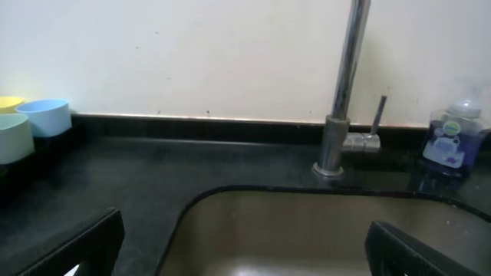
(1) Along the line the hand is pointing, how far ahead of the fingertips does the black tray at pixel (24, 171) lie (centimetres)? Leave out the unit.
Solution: 23.0
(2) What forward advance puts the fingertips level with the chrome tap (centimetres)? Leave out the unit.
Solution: 28.0
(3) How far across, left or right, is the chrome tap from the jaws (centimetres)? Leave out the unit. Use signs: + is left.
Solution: -14.5
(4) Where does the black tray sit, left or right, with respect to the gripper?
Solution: left
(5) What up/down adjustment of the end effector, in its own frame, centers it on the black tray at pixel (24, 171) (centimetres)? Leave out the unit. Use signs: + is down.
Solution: 14.1
